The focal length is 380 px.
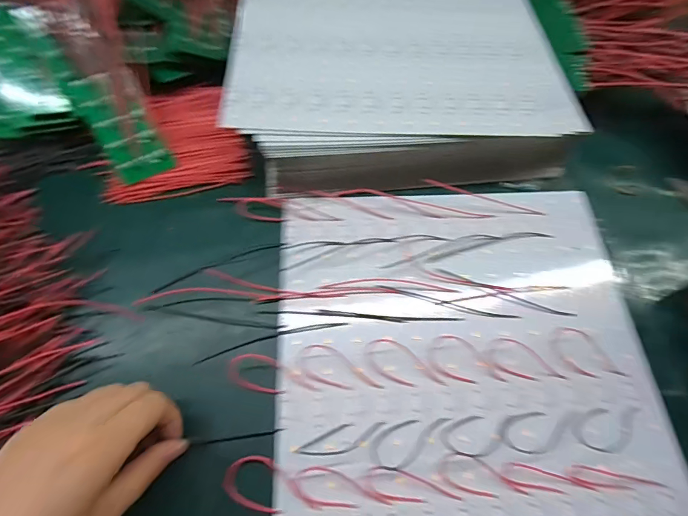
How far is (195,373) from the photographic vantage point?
0.290 m

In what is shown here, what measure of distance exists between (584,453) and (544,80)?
299mm

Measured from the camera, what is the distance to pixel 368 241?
1.074ft

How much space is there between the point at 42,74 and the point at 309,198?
25.4 cm

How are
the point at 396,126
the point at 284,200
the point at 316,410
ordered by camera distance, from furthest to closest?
the point at 284,200 > the point at 396,126 > the point at 316,410

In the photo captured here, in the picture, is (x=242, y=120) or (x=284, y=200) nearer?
(x=242, y=120)

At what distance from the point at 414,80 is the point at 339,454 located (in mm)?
303

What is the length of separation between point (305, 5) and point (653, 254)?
1.333 feet

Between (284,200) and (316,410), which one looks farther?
(284,200)

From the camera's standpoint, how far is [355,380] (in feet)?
0.920

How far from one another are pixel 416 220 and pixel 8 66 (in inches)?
14.82

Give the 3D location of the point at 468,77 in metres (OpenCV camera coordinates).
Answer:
(0.112, -0.162, 0.330)

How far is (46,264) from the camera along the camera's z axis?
11.60 inches

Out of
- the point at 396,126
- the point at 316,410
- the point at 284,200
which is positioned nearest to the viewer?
the point at 316,410

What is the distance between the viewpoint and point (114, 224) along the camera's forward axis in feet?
1.084

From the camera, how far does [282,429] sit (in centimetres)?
26.9

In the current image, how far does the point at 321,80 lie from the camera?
1.066ft

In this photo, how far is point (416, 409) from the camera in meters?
0.274

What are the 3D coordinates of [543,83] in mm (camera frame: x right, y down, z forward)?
(177, -155, 325)

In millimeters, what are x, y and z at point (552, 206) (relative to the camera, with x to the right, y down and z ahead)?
(189, -47, 338)

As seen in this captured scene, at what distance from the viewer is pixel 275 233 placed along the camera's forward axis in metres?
0.331

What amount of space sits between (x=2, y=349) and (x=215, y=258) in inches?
5.83

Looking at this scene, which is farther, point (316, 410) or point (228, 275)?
point (228, 275)
